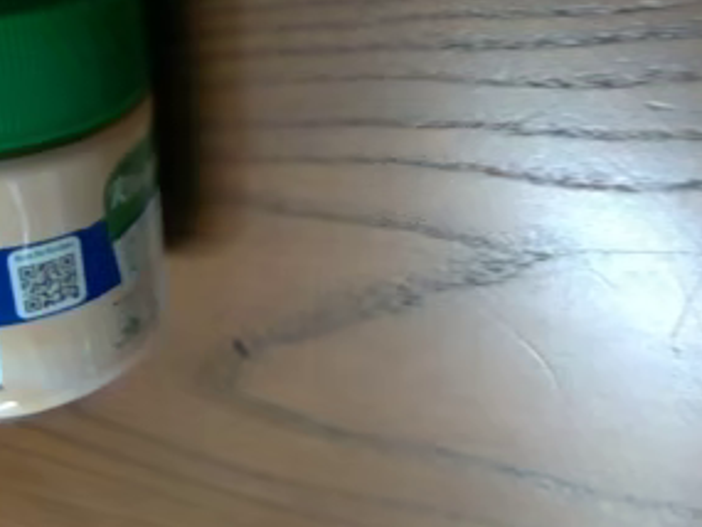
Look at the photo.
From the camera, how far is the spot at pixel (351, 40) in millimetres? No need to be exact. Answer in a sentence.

Its depth is about 152 mm.

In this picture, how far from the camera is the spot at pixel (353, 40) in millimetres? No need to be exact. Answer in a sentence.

It's 152 mm away.

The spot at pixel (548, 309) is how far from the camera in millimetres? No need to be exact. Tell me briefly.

Estimated at 165 mm.

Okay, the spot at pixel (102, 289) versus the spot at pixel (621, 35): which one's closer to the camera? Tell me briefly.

The spot at pixel (621, 35), it seems.

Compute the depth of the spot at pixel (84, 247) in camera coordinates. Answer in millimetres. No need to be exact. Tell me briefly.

Maybe 147 mm.

